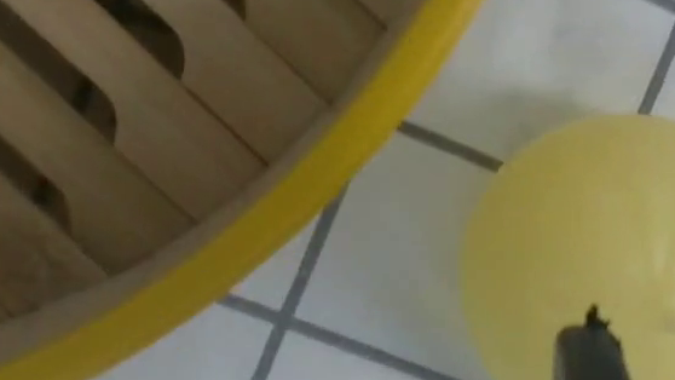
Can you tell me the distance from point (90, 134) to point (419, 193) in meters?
0.066

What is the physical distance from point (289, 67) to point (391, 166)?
0.041 meters

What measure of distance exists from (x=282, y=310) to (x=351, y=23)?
2.46 inches

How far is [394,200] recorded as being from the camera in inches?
8.34

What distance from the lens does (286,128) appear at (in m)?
0.178

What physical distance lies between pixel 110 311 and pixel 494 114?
3.76 inches

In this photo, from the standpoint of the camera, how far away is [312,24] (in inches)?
6.98

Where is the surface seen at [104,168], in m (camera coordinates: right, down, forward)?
(-0.037, -0.003, 0.178)

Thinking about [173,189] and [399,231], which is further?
[399,231]

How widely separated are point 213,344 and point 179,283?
70 mm

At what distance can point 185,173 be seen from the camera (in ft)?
0.585

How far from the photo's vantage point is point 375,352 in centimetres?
21.4

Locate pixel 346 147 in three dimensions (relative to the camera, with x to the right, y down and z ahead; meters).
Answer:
(0.001, -0.006, 0.143)

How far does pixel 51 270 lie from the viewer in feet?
0.585

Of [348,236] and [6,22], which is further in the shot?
[348,236]

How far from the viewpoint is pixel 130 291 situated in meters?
0.149

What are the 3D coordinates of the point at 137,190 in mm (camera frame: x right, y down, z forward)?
(-32, 0, 178)

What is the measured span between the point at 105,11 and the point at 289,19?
2.9cm

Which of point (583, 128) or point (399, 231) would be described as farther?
point (399, 231)

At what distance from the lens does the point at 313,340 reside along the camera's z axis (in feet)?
0.699

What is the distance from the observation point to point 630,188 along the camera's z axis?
18.1 centimetres
